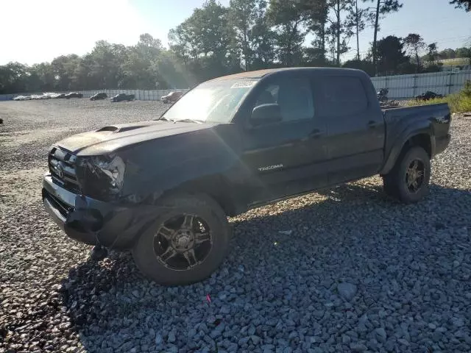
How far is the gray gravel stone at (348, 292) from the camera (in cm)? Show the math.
Edge pixels: (337, 290), (356, 290)
Physical size ≈ 17.8 cm
Apparent size = 356 − 337 = 19 px
Focal length ≈ 360 px
Distance from the camera = focal length × physical size ÷ apparent size = 360 × 17.8 ÷ 19 = 337.3 cm
